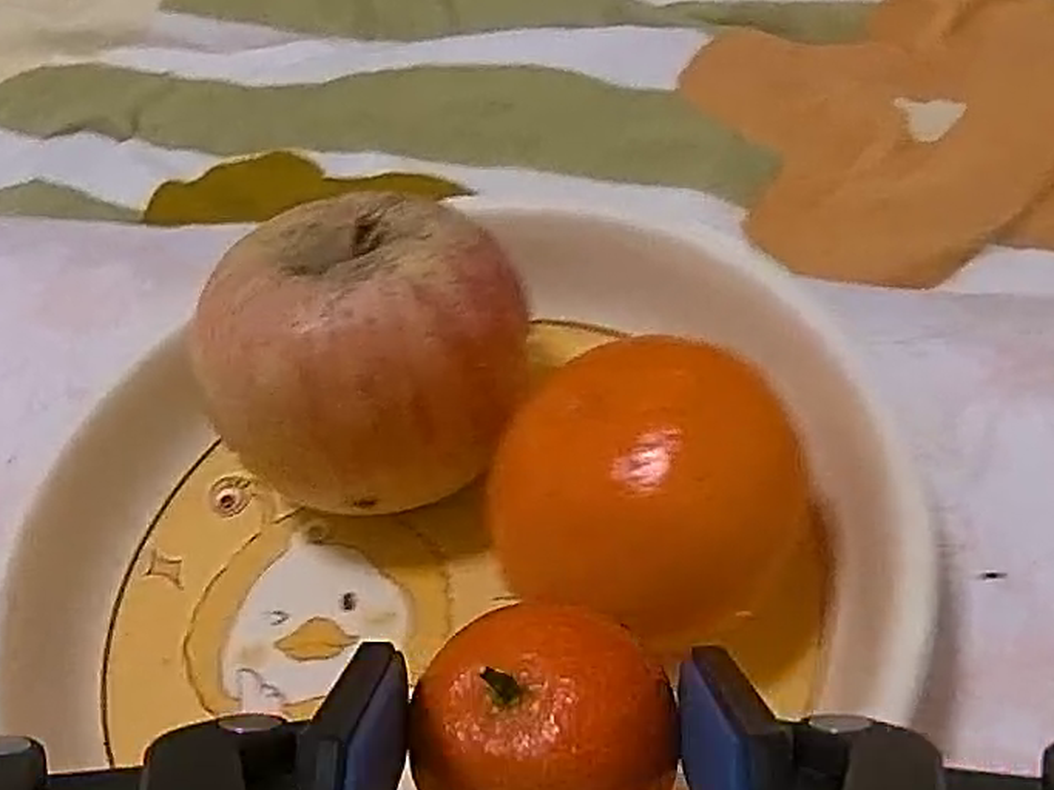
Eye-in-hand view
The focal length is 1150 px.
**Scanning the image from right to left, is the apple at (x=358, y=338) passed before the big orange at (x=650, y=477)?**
no

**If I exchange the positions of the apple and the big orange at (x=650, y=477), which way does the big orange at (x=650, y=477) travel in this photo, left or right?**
left

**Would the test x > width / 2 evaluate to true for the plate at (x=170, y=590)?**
no

